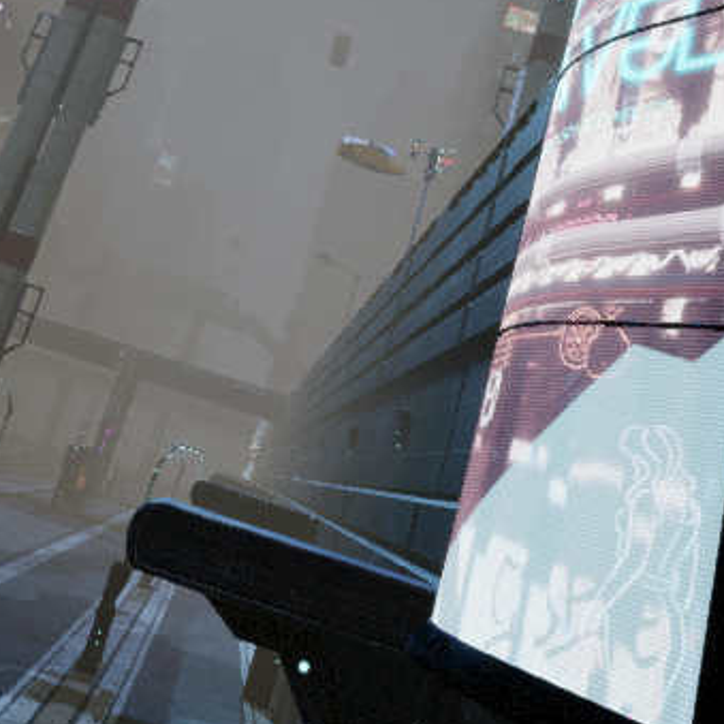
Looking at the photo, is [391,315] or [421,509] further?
[391,315]

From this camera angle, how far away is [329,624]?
7.08 meters

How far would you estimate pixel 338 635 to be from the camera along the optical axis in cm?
703

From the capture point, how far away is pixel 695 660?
4430mm

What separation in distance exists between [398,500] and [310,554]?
16.0ft

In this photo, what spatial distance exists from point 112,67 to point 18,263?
7.36m

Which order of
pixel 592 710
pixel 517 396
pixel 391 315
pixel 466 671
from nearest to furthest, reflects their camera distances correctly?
pixel 592 710 → pixel 466 671 → pixel 517 396 → pixel 391 315

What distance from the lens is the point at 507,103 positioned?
57.7 meters

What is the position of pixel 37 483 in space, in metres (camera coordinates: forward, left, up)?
(58.65, 29.52, -11.04)

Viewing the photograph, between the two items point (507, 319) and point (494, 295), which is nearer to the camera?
point (507, 319)

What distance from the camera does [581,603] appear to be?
18.7 ft

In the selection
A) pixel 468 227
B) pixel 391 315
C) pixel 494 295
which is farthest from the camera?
pixel 391 315

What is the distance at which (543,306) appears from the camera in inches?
330

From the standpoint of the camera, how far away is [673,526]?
5.68 metres

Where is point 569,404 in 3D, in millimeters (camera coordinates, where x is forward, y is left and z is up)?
(6772, -1818, -358)

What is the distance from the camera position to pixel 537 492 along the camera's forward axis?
6.26m

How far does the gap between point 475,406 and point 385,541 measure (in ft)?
10.7

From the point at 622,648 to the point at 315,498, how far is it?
16.9m

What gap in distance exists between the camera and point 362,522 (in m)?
14.0

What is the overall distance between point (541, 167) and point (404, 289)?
832 cm

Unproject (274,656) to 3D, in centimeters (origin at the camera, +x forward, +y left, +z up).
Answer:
(1830, 243, -761)

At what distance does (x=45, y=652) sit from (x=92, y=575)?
33.9ft
